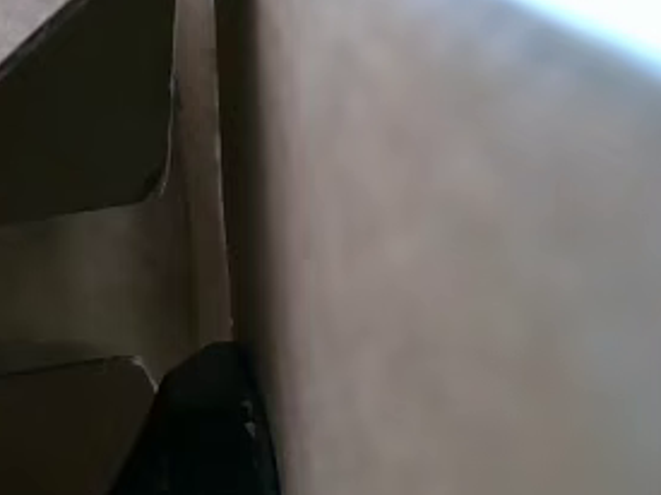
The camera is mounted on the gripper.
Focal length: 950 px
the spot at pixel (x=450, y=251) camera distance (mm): 54
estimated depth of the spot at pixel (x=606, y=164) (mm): 73
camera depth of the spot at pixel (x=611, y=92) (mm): 48
